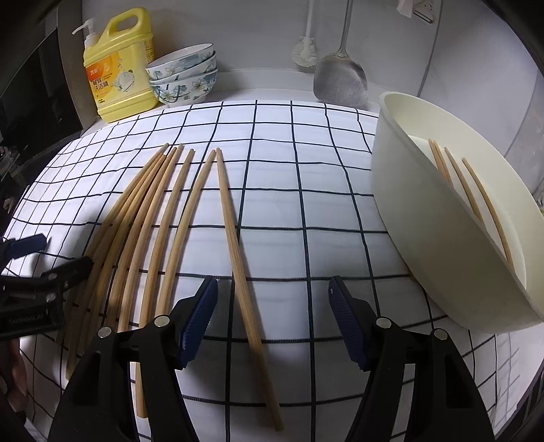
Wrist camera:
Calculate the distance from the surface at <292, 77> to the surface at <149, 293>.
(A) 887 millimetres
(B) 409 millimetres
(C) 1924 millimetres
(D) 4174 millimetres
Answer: B
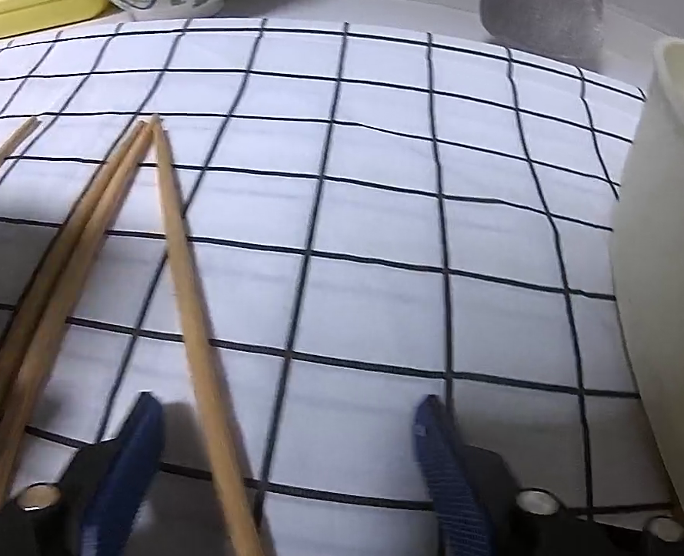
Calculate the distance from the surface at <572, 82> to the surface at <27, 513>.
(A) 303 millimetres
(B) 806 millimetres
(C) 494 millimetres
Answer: A
